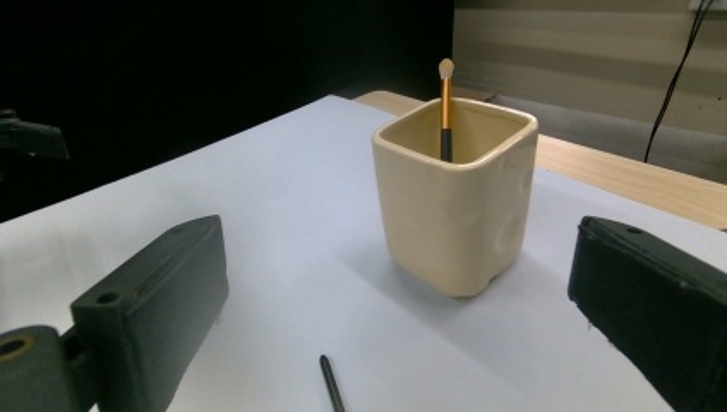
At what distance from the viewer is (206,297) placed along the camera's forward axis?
0.079 meters

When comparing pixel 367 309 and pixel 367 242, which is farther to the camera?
pixel 367 242

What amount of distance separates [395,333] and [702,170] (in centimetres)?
137.9

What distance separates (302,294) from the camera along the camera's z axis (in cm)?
28.5

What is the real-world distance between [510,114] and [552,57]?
51.92 inches

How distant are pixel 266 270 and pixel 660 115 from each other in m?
1.339

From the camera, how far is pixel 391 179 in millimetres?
234

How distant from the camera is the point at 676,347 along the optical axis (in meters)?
0.064

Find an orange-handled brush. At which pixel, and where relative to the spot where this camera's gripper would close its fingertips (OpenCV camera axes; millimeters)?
[444,105], offset (49, -76, 149)

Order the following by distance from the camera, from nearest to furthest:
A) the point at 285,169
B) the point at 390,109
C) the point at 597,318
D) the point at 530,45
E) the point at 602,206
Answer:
1. the point at 597,318
2. the point at 602,206
3. the point at 285,169
4. the point at 390,109
5. the point at 530,45

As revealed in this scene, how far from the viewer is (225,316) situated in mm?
278

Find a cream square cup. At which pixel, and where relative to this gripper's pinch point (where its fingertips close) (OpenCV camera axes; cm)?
[453,205], offset (4.1, -0.7, 9.3)

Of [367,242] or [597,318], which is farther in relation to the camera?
[367,242]

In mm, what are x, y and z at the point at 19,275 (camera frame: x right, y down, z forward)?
(-330, 68, 356)

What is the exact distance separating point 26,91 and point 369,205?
0.583m

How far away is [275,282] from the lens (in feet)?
0.982

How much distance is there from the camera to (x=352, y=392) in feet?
0.713

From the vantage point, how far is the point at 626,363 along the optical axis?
20.7 centimetres

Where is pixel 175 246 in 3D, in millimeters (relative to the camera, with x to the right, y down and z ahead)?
(-38, 8, 74)
